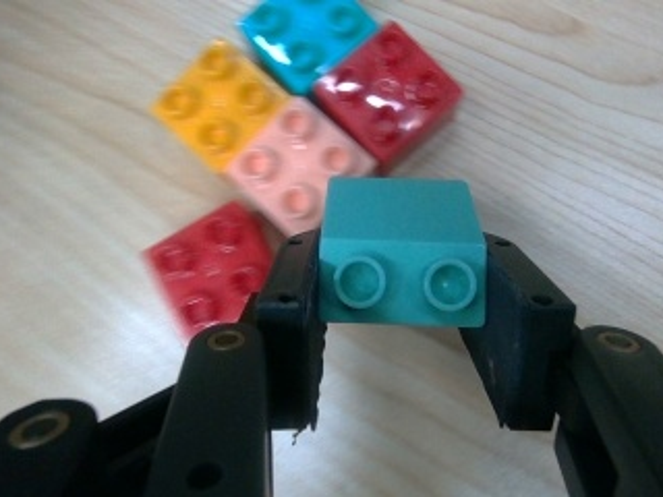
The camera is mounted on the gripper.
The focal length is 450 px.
how far is the spot at pixel [175, 73] from the spot at pixel [583, 145] in real life
Measure in inches. Digits only.
=> 5.5
From the camera, how far is the spot at pixel [583, 145], in inches? Digits only.
=> 5.5
distance camera the spot at pixel [502, 278]
Measure in inches. Digits only.
=> 3.2
Please tell me the depth of the spot at pixel [442, 90] as seen from the camera. Measure in inches. Digits only.
=> 5.0
How far away from the viewer does the spot at pixel [175, 73] sit, in inches? Digits only.
=> 6.3
I'd like the distance from the camera to the spot at pixel [73, 247]. Measure in inches. Digits only.
=> 6.2
The spot at pixel [442, 90] from the spot at pixel [577, 92], distance, in inches? Digits only.
=> 1.9
